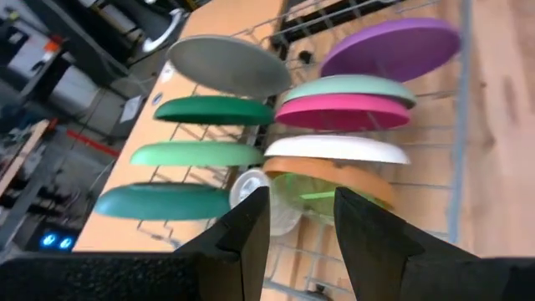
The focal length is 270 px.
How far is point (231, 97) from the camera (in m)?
0.46
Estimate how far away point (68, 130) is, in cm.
282.9
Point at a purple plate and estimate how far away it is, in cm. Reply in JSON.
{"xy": [398, 49], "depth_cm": 37.0}
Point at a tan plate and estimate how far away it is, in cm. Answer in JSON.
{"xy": [361, 181], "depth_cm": 30.0}
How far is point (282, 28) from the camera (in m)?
0.88
